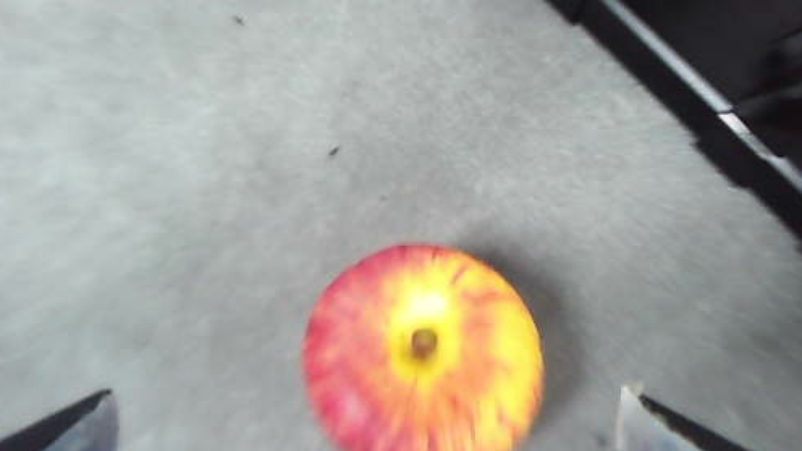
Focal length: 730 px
need to line the fingers up with the apple at (426, 362), which way, left or right? Format: JSON -> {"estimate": "right"}
fingertips to the apple at (426, 362), forward component along the approach axis only in inches? Format: JSON -> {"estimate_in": 2.5}
